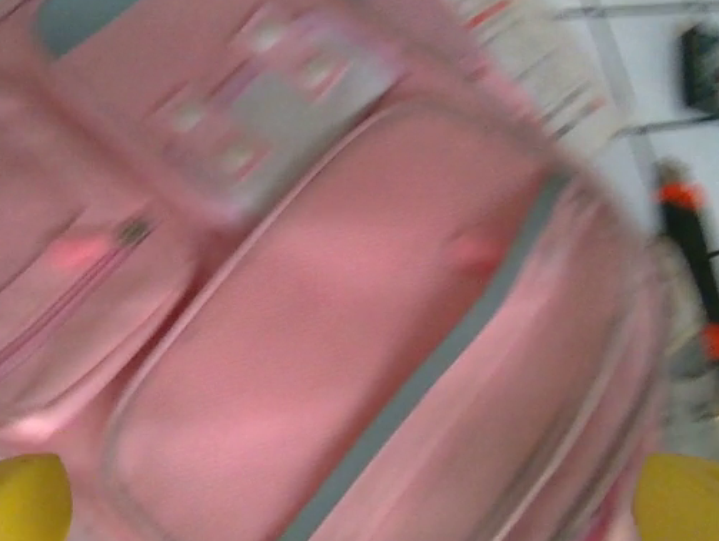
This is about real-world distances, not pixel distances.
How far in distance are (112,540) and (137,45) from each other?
0.24 meters

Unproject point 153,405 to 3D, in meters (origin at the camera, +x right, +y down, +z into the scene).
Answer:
(-0.088, 0.058, 0.237)

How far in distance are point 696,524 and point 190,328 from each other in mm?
210

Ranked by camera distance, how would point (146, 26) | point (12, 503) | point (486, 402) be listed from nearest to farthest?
point (12, 503), point (486, 402), point (146, 26)

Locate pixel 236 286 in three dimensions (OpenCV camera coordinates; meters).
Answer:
(-0.056, 0.007, 0.255)

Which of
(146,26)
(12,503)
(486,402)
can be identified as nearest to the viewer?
(12,503)

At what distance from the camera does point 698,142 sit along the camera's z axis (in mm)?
432

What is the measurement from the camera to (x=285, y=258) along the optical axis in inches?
10.11

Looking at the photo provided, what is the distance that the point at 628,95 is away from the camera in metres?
0.43

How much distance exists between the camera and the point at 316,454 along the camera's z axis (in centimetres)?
23.6

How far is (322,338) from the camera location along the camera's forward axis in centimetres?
24.8

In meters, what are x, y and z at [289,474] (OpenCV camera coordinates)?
(-0.029, 0.085, 0.235)

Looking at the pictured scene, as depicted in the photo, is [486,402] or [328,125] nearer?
[486,402]

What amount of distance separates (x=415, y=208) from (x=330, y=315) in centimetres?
6.3

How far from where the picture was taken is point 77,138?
10.47 inches

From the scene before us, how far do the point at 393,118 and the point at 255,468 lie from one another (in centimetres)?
17.4

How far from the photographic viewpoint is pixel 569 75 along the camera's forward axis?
0.42m

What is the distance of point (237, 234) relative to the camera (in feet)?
0.89

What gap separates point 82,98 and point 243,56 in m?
0.09

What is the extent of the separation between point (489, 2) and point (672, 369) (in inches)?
11.04

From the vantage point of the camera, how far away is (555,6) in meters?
0.43

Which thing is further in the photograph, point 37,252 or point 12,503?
point 37,252

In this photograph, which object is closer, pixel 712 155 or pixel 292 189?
pixel 292 189
